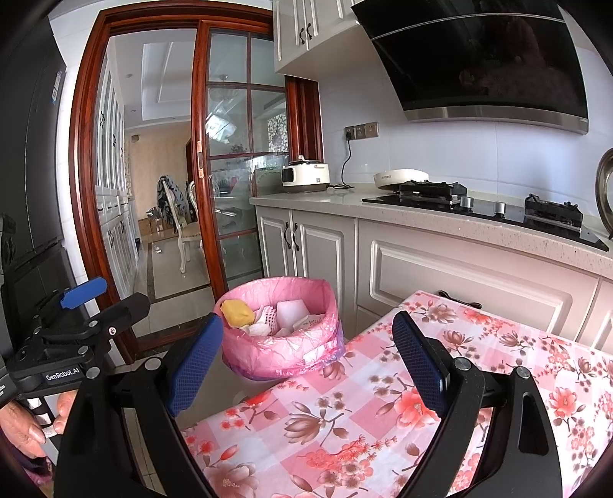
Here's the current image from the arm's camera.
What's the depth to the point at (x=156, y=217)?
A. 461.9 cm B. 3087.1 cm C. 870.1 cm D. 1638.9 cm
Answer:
A
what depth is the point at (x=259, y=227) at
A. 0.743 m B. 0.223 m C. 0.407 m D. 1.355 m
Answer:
D
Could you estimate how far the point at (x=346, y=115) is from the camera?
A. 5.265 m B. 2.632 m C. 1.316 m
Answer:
C
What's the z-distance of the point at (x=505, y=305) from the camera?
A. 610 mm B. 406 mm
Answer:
B
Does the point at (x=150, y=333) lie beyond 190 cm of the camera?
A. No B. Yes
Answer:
A
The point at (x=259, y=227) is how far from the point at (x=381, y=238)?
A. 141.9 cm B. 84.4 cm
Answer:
B
